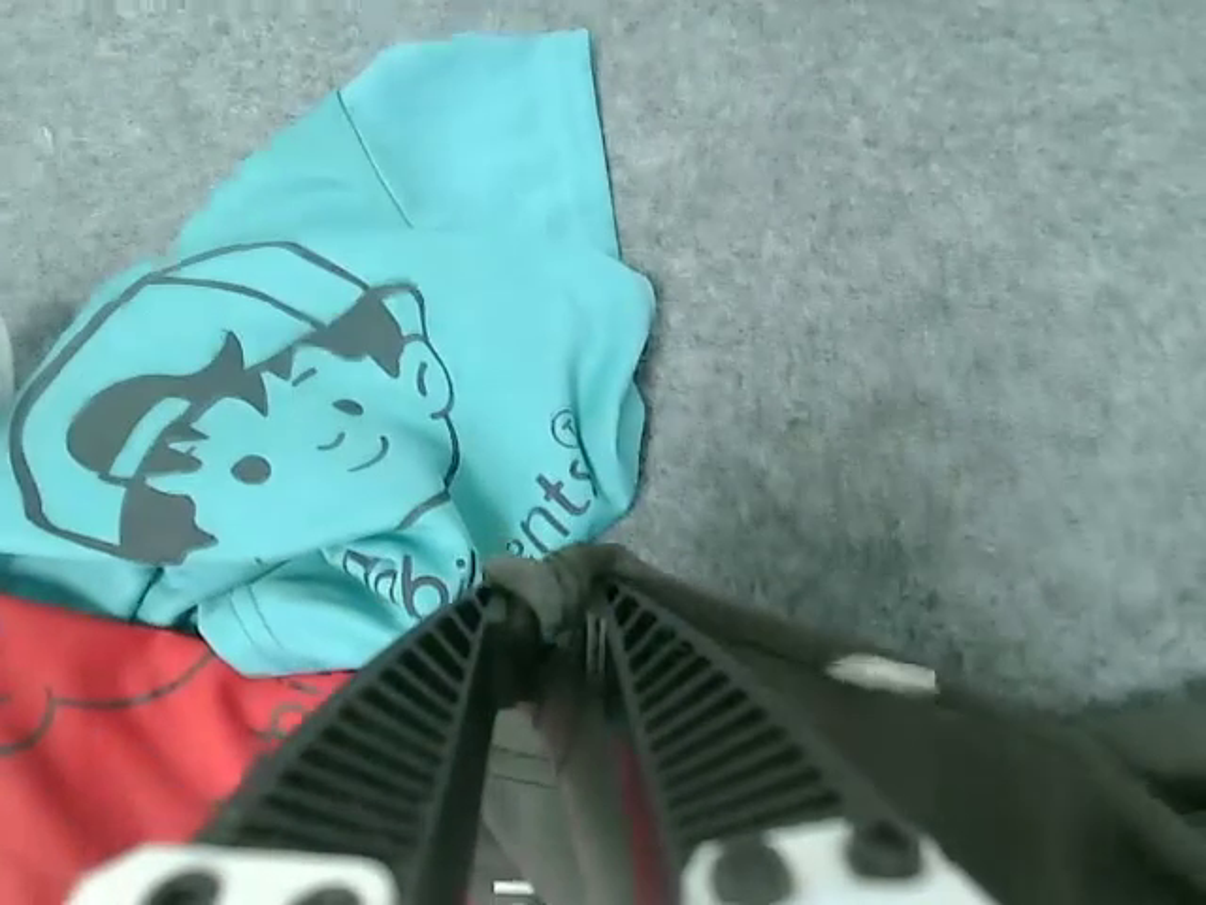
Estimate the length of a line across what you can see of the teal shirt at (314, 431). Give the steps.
Real span ≈ 19.9 cm
Edge pixels: (94, 604), (611, 200)
Span in the image = √((611 − 94)² + (604 − 200)²) = 656 px
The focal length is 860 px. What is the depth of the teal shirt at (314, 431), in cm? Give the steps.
Depth = focal length × real span / span in the image = 860 × 19.9 / 656 = 26.1 cm
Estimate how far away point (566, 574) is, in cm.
13.7
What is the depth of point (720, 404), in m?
0.277
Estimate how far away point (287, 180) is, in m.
0.296
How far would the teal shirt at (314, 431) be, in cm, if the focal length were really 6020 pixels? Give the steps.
Depth = focal length × real span / span in the image = 6020 × 19.9 / 656 = 182.6 cm
